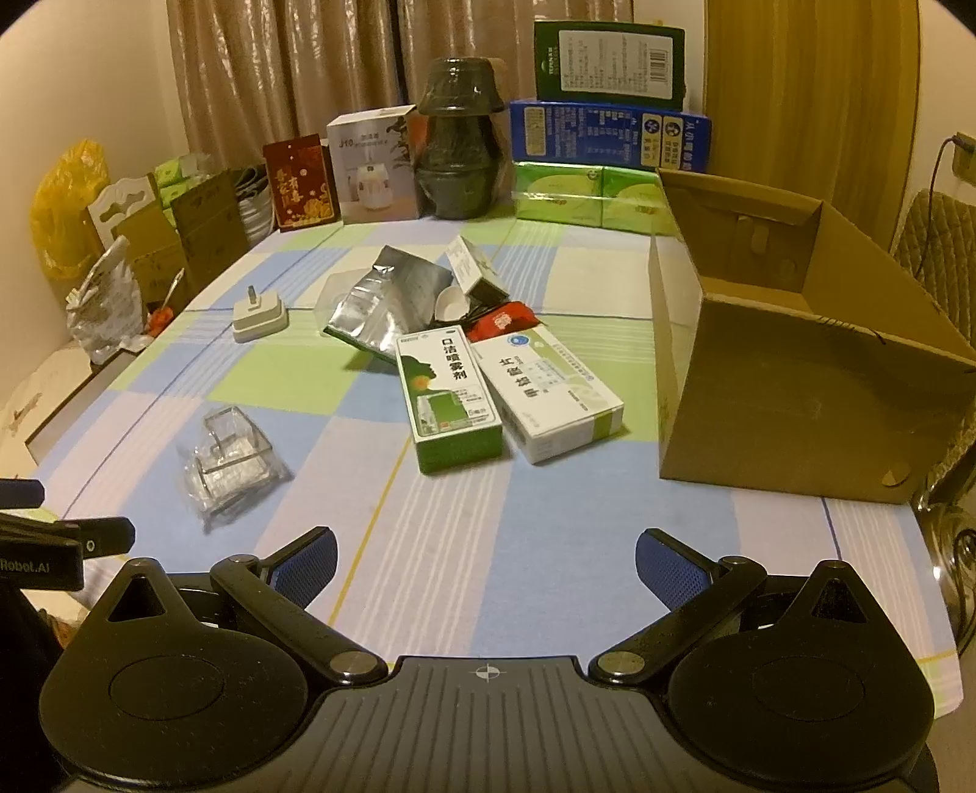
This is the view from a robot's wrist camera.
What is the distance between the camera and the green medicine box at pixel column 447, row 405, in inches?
11.3 in.
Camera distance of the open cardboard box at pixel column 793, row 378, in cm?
19.7 cm.
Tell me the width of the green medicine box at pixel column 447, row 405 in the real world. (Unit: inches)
2.1 in.
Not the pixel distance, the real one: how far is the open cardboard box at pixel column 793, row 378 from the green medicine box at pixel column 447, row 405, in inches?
8.1 in.
